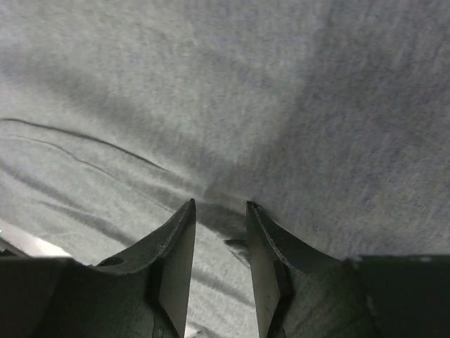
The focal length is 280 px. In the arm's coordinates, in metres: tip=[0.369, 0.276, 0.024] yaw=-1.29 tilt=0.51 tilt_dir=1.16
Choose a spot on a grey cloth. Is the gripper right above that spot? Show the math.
Grey cloth: at (305, 108)
Spot straight below the gripper: (224, 201)
Error right in the image ≈ 0.037 m
Error up in the image ≈ 0.058 m
Image right, in the arm's axes = (cos(yaw), sin(yaw)) = (cos(-1.29), sin(-1.29)) = (0.277, -0.961)
Image up, in the arm's axes = (-sin(yaw), cos(yaw)) = (0.961, 0.277)
Move = error right × image right + error up × image up = 0.037 × (0.277, -0.961) + 0.058 × (0.961, 0.277) = (0.066, -0.019) m
New position = tip + move = (0.369, 0.276) + (0.066, -0.019) = (0.435, 0.257) m
Distance to move = √(0.066² + (-0.019)²) = 0.069 m
Lined up (within 0.02 m)? 0.069 ≥ 0.02, so no
